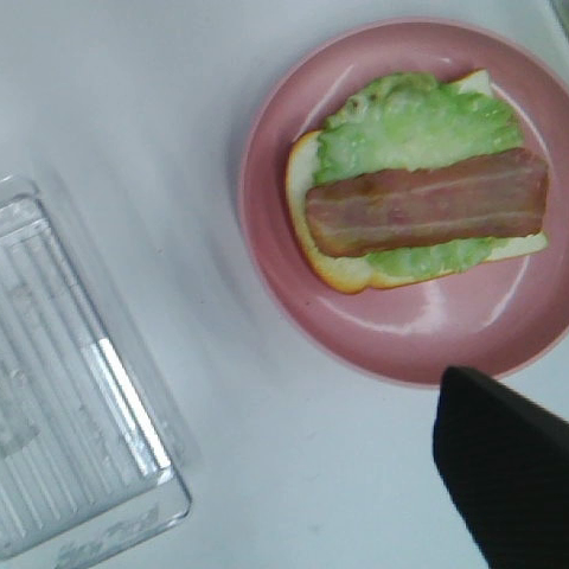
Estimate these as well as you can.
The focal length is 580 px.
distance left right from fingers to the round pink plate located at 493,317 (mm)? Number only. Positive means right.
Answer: 176
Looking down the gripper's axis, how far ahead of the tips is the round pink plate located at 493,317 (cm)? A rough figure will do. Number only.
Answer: 21
